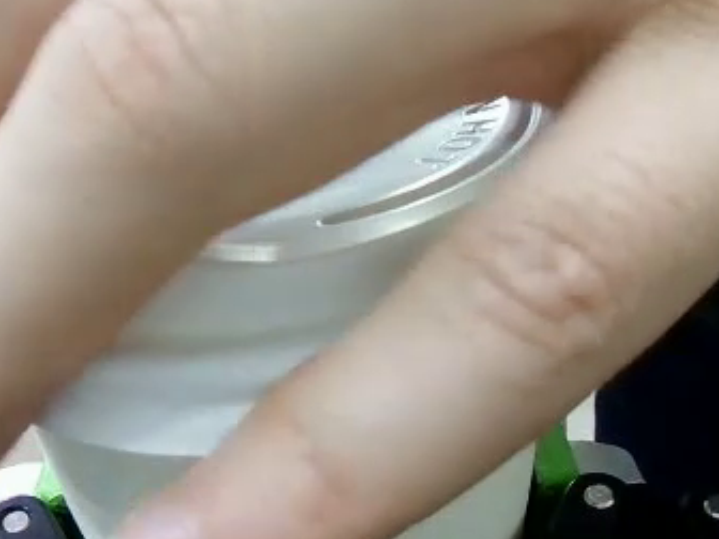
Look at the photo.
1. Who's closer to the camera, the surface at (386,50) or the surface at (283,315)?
Of the surface at (386,50) and the surface at (283,315), the one in front from the camera's view is the surface at (386,50).
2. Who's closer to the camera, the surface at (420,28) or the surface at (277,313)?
Of the surface at (420,28) and the surface at (277,313), the one in front from the camera's view is the surface at (420,28).
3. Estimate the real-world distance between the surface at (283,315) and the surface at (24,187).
Measured in 3D, the distance from the surface at (283,315) to the surface at (24,187) is 1.2 in.
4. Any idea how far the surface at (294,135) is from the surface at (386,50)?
A string stretched from the surface at (294,135) to the surface at (386,50) would measure 0.4 in.
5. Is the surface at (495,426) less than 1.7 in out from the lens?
no
